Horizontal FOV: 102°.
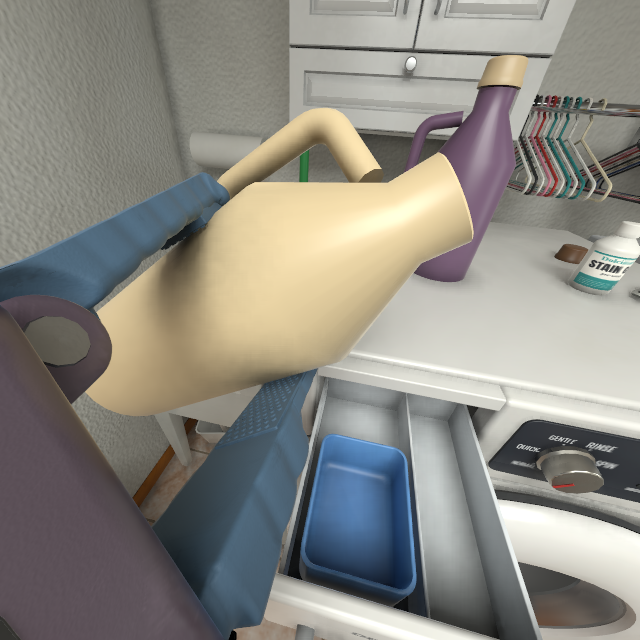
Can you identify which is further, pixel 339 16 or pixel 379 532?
pixel 339 16

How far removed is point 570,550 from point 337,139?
1.537 feet

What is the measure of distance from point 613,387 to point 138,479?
163.1 centimetres

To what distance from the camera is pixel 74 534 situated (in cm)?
3.6

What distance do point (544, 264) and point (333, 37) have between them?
0.715 meters

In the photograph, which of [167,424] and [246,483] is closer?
[246,483]

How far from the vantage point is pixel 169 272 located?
0.449 ft

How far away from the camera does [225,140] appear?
0.955 meters

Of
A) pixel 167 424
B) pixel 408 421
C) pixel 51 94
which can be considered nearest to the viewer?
pixel 408 421

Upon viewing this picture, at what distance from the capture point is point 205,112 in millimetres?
1016

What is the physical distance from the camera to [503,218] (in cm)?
101.8

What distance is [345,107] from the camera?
2.244 feet

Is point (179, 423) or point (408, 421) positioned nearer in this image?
point (408, 421)

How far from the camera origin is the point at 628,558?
0.279 m

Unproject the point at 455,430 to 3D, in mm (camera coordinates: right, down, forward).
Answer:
(164, 134, 310)

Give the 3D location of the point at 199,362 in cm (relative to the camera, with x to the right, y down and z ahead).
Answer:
(-6.6, 2.3, 14.1)

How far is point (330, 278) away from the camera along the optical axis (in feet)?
0.368

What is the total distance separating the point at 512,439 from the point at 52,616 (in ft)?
1.098

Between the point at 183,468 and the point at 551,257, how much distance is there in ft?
5.752

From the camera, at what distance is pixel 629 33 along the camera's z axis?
0.714 m

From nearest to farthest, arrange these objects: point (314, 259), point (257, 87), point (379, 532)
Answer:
point (314, 259), point (379, 532), point (257, 87)

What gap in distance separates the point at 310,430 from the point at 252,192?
29.2 centimetres

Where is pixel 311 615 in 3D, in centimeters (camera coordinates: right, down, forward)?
(-0.5, 16.1, 13.9)
